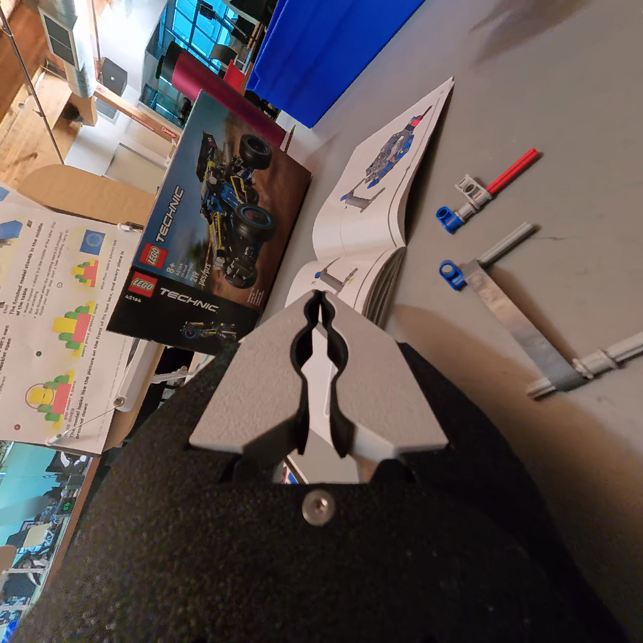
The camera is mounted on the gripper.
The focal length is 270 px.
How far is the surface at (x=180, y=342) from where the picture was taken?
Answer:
29.4 cm
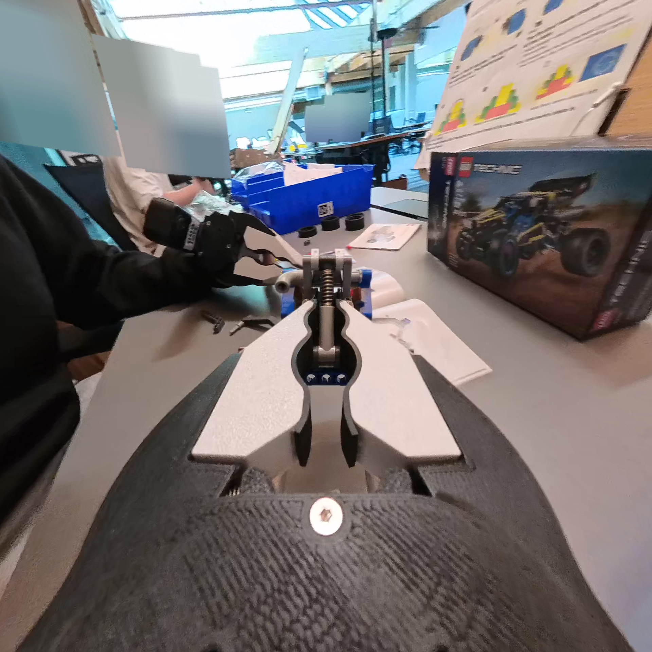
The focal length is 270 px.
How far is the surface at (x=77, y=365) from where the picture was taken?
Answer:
71.8 cm
